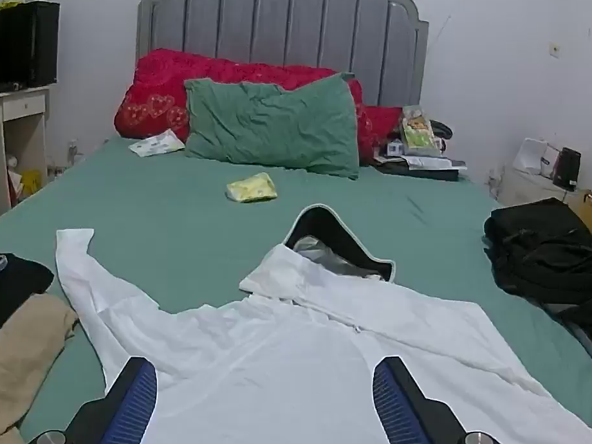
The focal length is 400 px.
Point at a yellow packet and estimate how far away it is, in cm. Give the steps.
Pixel: (253, 189)
Edge pixels: (230, 198), (273, 183)
Size in the image = sqrt((273 - 230)**2 + (198 - 183)**2) = 46 px
Physical size ~ 11.9 cm
Distance = focal length * physical size / size in the image = 400 * 11.9 / 46 = 103.5 cm
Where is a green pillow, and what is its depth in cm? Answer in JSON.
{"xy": [242, 122], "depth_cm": 134.6}
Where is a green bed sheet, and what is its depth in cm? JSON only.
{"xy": [160, 215], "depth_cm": 86.7}
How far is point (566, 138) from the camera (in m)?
2.03
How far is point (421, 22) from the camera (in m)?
1.70
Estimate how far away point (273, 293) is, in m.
0.61
